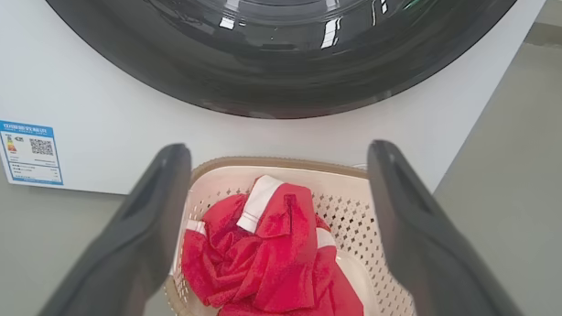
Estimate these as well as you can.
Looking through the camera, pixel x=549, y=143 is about 0.95 m away.
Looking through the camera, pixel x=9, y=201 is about 0.65 m away.
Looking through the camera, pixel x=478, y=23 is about 0.42 m away.
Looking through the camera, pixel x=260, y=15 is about 0.46 m away.
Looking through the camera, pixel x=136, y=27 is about 0.43 m away.
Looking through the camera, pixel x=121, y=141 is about 0.58 m away.
